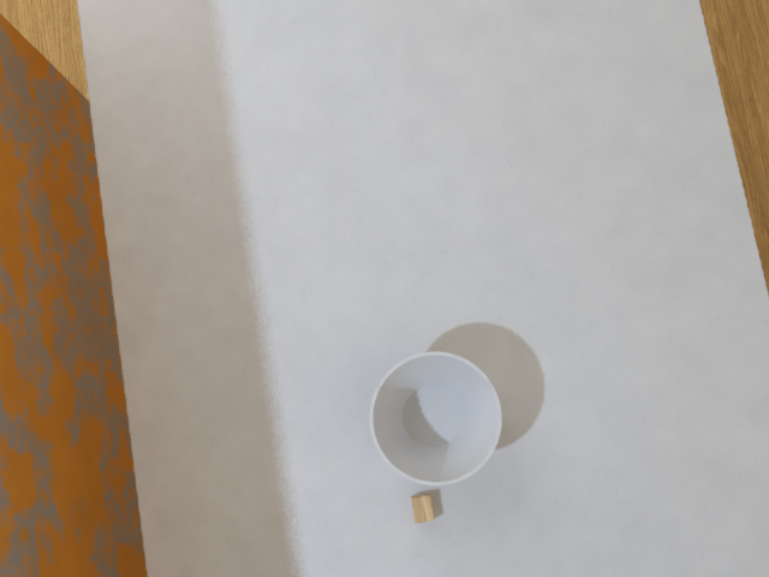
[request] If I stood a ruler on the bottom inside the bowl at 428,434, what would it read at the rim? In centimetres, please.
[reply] 7.9 centimeters
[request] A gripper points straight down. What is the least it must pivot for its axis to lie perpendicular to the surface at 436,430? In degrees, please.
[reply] 0°
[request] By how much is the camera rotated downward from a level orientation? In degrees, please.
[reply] 82°
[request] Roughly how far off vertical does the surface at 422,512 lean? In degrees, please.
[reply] 90°
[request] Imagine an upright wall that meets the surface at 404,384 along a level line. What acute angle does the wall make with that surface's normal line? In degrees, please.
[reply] 66°
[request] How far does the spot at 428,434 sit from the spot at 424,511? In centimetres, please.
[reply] 9.3 centimeters
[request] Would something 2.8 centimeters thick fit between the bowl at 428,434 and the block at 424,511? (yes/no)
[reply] yes
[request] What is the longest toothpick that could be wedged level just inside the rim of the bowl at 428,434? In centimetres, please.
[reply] 14.6 centimeters
